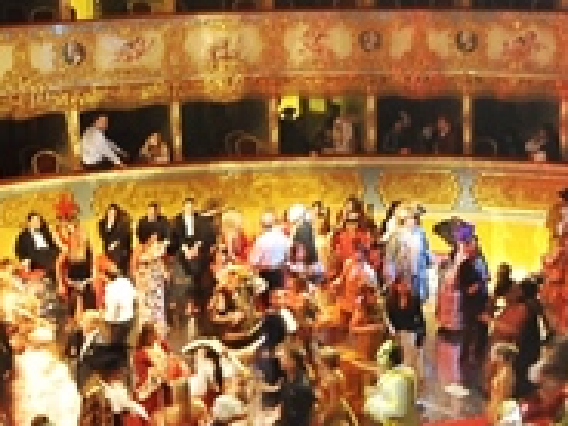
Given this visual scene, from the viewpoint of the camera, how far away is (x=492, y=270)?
23.0m

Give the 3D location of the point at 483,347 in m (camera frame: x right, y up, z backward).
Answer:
(2.32, -1.55, -18.40)

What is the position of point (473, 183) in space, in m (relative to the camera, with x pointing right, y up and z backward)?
(2.79, 0.43, -23.16)

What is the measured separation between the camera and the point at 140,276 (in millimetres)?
18698

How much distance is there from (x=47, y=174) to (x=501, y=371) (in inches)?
370

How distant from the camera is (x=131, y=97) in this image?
2325 cm

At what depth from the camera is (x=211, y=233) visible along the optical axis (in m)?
21.5

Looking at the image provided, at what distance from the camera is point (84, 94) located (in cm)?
2304

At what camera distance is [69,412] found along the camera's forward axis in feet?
49.8

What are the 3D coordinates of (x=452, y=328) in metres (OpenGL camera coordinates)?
(2.01, -1.36, -18.81)

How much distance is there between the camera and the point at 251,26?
23.3 m

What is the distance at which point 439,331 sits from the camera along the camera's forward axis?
19072 mm

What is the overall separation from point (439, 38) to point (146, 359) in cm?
900

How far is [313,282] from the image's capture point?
64.2 feet
